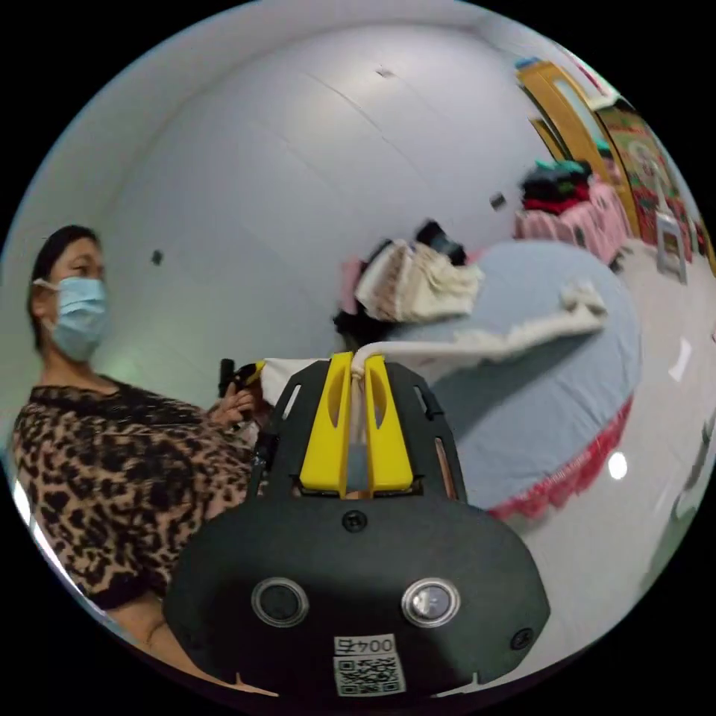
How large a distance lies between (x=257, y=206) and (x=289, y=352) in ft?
3.71

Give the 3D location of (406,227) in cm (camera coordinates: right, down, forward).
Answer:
(35.1, -96.5, 128.9)

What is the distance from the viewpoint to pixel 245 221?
1.11 meters

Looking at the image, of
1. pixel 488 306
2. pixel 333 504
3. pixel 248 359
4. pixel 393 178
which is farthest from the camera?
pixel 248 359

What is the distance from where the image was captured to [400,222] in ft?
4.15

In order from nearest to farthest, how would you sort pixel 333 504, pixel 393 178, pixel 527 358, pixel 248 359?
pixel 333 504 < pixel 527 358 < pixel 393 178 < pixel 248 359

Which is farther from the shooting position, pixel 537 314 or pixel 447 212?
pixel 447 212

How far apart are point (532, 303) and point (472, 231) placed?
3.762 ft

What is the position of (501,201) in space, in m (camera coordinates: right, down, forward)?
(1.212, -1.357, 1.176)

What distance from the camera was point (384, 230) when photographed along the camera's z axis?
4.223 feet

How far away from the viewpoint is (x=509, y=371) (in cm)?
52.0

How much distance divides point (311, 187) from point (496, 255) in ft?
4.04

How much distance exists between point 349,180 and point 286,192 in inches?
16.72

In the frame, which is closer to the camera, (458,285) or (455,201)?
(458,285)

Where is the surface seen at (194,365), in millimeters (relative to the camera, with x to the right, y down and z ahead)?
(-1499, 24, 1584)

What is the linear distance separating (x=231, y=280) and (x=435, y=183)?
1661mm

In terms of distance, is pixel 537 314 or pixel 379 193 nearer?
pixel 537 314

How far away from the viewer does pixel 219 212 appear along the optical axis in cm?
103.8

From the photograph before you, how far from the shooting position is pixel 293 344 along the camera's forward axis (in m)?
1.64

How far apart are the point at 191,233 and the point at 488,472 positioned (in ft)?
6.73

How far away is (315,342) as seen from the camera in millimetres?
1657

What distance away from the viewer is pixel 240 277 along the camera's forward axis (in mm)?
1309

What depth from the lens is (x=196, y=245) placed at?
3.661ft
